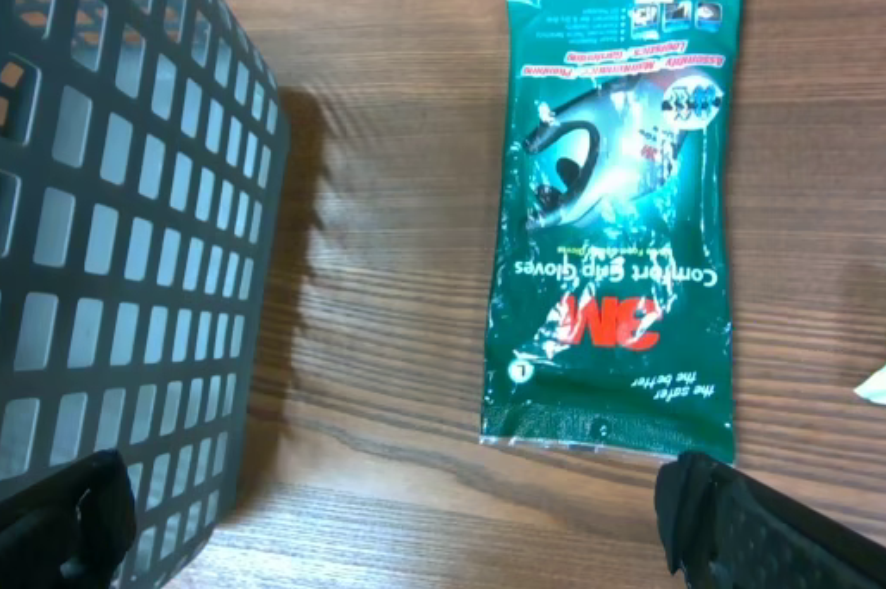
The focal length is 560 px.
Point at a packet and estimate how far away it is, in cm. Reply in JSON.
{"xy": [611, 310], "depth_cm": 33.2}
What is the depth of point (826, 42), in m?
0.334
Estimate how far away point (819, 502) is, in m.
0.307
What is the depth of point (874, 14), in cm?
33.0
